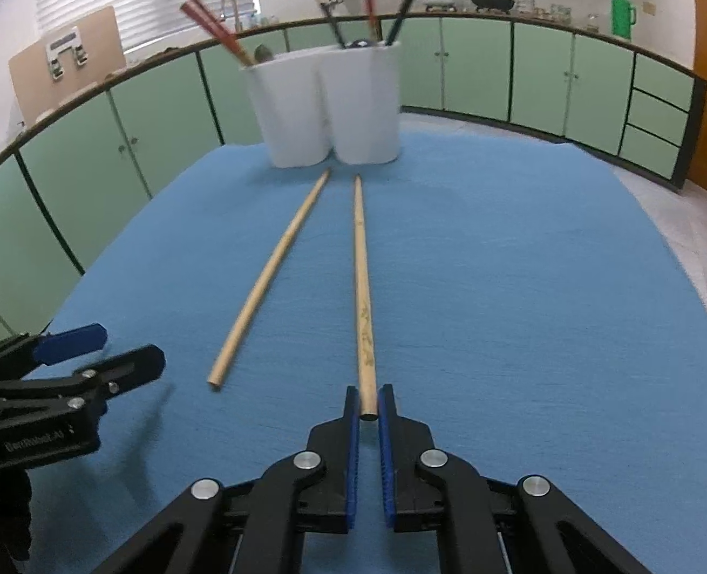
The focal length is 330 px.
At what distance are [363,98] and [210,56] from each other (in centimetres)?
141.2

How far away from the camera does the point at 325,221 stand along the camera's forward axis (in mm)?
250

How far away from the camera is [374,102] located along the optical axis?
26.9 centimetres

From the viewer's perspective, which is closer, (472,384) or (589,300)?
(472,384)

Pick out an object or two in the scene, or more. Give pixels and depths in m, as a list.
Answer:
- white two-cup holder (325, 110): 0.295 m

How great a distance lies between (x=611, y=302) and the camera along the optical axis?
15.8cm

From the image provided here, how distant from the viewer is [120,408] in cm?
15.1

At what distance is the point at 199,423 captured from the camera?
0.465 feet

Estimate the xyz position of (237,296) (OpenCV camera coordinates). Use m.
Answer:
(-0.074, 0.006, 0.204)

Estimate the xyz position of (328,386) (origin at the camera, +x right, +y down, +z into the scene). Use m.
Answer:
(-0.012, 0.046, 0.150)

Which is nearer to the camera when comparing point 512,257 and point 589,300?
point 589,300

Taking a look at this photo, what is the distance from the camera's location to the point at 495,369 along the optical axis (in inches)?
5.63

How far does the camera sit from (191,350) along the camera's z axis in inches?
6.95

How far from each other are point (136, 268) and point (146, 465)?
0.624ft

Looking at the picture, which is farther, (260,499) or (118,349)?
(118,349)

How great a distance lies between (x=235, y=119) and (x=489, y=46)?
1531 mm

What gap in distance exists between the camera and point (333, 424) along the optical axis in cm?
9.3

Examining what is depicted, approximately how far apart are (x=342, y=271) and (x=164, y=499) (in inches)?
6.49
